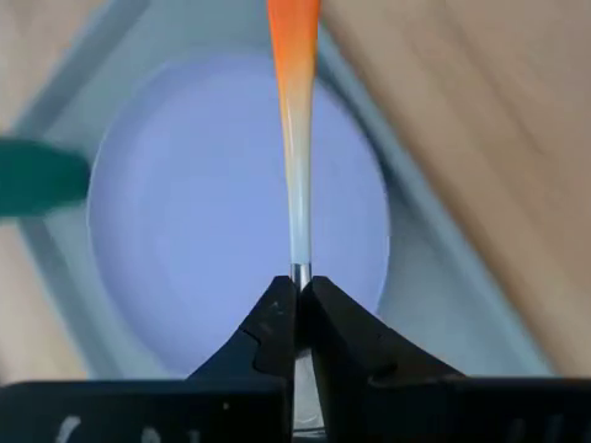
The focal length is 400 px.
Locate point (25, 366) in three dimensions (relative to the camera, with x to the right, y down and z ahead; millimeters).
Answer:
(-319, 171, 445)

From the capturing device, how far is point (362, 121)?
24.1cm

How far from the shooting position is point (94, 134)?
359 millimetres

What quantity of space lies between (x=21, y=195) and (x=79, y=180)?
6.1cm

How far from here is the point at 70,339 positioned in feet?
1.24

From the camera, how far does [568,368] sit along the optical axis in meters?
0.23

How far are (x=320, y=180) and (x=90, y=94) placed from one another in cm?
24.1

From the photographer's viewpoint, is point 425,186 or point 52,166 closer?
point 425,186

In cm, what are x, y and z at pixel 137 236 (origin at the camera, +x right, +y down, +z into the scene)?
(-14.0, 1.4, 34.4)

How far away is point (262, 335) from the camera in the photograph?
2.69 inches

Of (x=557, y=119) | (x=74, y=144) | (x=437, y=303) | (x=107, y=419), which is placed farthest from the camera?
(x=74, y=144)

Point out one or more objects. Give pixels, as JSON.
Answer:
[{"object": "fork", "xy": [297, 160]}]

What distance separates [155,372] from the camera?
36.2cm

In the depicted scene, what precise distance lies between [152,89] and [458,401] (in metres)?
0.32

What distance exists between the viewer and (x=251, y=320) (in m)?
0.07

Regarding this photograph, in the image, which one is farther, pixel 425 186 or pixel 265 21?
pixel 265 21

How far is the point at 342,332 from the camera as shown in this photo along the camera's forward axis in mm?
73

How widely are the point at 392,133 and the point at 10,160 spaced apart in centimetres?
28.1
